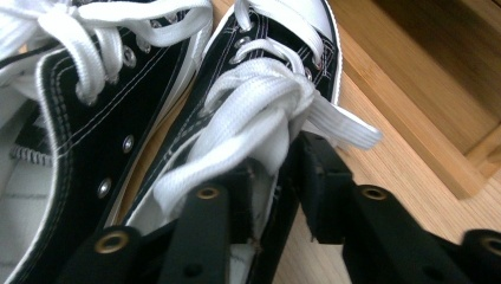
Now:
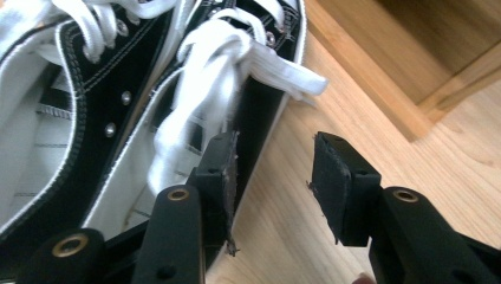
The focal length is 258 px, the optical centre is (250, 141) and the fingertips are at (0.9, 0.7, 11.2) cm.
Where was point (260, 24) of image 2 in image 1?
[298, 59]
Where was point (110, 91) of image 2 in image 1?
[107, 138]
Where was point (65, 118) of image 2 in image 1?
[46, 166]
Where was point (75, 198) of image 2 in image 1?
out of view
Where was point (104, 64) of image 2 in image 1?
[103, 105]
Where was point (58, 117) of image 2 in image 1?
[37, 164]
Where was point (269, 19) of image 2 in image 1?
[307, 53]
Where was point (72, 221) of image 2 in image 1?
out of view
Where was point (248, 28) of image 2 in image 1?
[286, 64]
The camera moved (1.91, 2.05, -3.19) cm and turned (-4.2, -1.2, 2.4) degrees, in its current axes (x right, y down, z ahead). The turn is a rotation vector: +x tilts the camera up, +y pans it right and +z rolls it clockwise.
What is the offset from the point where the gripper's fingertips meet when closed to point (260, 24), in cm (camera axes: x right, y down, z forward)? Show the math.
In image 1: (298, 59)
Lens distortion: small
Corrected for the turn = (298, 59) rotated by (4.2, 1.2, -2.4) degrees = (301, 35)
Shift in x = 301 - 260 = 41 px
Pixels from centre = 301 - 250 = 51 px
Depth = (focal length * move right - pixels from centre * move ahead) / shift = (258 * 1.91 - 51 * (-3.19)) / 41 = (492.78 - (-162.69)) / 41 = 655.47 / 41 = 16.0 cm
Right of the camera = (x - centre x) * depth / focal length = (260 - 250) * 16.0 / 258 = 0.6 cm
Down from the camera = (y - centre y) * depth / focal length = (24 - 141) * 16.0 / 258 = -7.3 cm
From the fingertips = (right, down, depth) - fingertips = (0.6, -7.3, 16.0) - (0.9, 0.7, 11.2) = (-0.3, -8.0, 4.8) cm
Between the fingers? no
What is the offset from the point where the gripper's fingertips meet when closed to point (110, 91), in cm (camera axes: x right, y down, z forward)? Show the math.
In image 1: (107, 138)
Lens distortion: small
Corrected for the turn = (107, 138) rotated by (4.2, 1.2, -2.4) degrees = (113, 125)
Shift in y = 125 - 91 = 34 px
Pixels from centre = 125 - 141 = -16 px
Depth = (focal length * move down - pixels from centre * move ahead) / shift = (258 * 2.05 - (-16) * (-3.19)) / 34 = (528.9 - 51.04) / 34 = 477.86 / 34 = 14.1 cm
Right of the camera = (x - centre x) * depth / focal length = (110 - 250) * 14.1 / 258 = -7.7 cm
Down from the camera = (y - centre y) * depth / focal length = (91 - 141) * 14.1 / 258 = -2.7 cm
From the fingertips = (right, down, depth) - fingertips = (-7.7, -2.7, 14.1) - (0.9, 0.7, 11.2) = (-8.6, -3.4, 2.9) cm
Between the fingers? no
